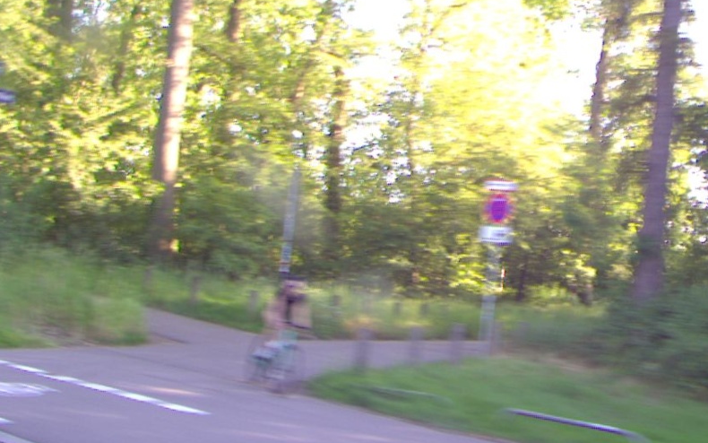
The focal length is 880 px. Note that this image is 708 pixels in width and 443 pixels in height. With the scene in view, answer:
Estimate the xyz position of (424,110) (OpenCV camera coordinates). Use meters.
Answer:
(2.61, -3.79, 32.16)

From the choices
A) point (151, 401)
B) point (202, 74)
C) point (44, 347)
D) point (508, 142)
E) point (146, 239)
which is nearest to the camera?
point (151, 401)

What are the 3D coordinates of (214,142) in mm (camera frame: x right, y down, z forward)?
(-4296, -2358, 29293)

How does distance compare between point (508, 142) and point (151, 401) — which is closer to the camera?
point (151, 401)

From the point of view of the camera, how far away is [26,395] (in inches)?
382

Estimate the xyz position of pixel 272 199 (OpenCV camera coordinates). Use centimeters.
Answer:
(-250, -64, 2919)

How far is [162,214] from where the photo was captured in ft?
86.0

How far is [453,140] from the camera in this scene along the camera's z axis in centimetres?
3055

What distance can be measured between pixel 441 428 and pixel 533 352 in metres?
8.11

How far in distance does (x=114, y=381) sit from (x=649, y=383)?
831 cm

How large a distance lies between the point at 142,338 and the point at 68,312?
1.31m

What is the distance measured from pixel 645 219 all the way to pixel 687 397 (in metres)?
4.40

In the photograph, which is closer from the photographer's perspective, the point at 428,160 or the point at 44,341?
the point at 44,341

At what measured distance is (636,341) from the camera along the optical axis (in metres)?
15.1

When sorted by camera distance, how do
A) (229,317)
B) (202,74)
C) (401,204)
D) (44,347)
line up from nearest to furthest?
(44,347)
(229,317)
(401,204)
(202,74)

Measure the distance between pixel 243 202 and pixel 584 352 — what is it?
457 inches

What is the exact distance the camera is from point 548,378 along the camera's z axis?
49.1ft

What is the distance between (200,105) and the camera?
35045 millimetres

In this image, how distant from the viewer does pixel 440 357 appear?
1869 cm

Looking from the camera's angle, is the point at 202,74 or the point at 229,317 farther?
the point at 202,74

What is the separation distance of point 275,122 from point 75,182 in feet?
22.1

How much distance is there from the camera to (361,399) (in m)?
11.6

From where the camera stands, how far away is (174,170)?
87.3 feet
